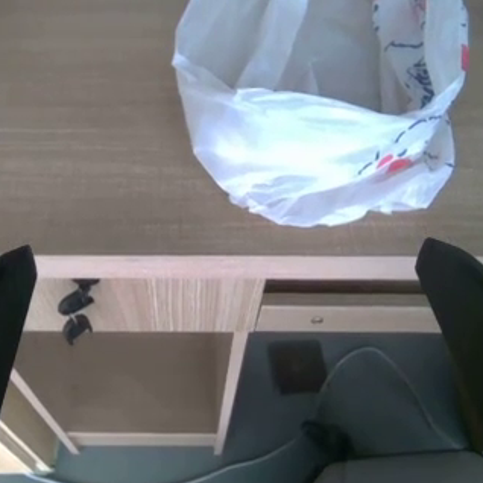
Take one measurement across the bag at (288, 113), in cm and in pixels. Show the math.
Physical span ≈ 17.7 cm
Opposite edges: (184, 113), (448, 113)
Span in the image = 448 - 184 = 264 px
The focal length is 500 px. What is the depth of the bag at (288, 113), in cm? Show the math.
Depth = focal length × physical span / span in the image = 500 × 17.7 / 264 = 33.5 cm
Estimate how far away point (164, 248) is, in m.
0.357
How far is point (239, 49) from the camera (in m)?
0.434
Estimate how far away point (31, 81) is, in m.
0.464
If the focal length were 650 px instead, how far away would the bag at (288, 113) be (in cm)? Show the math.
Depth = focal length × physical span / span in the image = 650 × 17.7 / 264 = 43.6 cm
